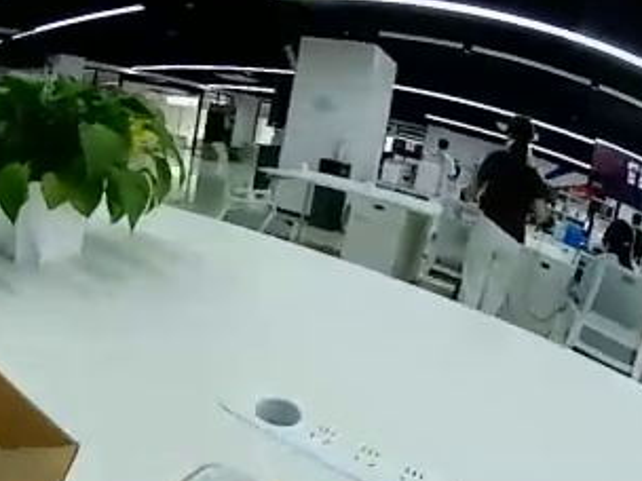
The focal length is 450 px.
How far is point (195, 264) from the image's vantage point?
2.287 feet

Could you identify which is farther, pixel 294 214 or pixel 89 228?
pixel 294 214

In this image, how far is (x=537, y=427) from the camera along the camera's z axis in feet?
1.446

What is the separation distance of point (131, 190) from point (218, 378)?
0.971 ft

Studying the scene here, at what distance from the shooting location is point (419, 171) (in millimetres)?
5335

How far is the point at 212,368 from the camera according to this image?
0.402 metres

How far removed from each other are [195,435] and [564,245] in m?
5.068

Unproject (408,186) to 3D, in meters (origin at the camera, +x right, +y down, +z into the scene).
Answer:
(1.076, -0.668, 5.350)

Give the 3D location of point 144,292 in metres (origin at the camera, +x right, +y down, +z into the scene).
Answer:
(-0.228, 0.065, 0.545)

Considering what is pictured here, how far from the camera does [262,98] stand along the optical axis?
5.739 m

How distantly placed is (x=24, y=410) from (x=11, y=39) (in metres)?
6.910

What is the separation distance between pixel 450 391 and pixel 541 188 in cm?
221.9

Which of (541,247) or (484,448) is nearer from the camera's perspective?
(484,448)

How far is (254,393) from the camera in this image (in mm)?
380

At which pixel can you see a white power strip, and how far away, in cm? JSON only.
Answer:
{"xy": [412, 479], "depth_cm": 31.0}

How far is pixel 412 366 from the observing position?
0.520 metres

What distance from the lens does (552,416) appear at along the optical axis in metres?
0.476

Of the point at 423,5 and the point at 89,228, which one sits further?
the point at 423,5
